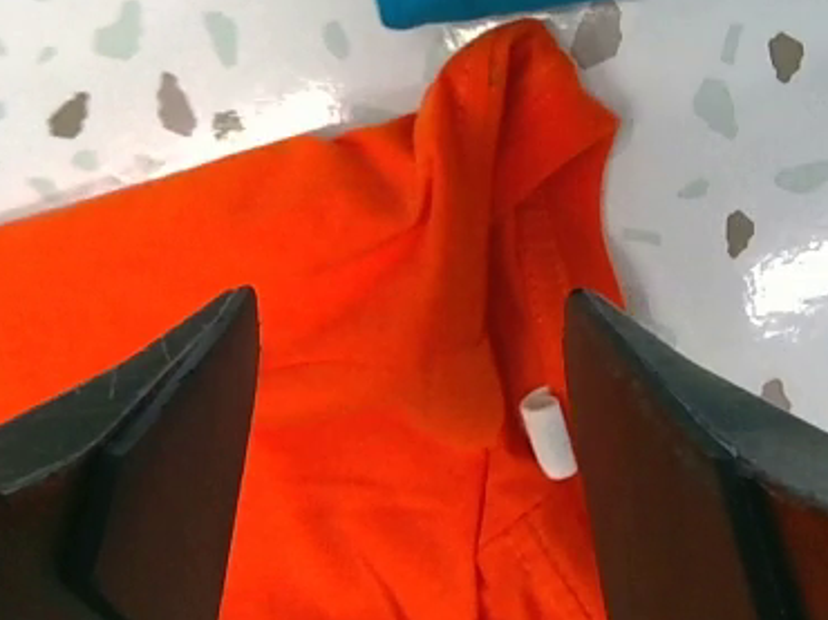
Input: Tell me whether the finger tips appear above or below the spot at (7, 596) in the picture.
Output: Above.
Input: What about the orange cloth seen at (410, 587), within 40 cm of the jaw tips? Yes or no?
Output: Yes.
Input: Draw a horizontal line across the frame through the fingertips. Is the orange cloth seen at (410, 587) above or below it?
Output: Below.
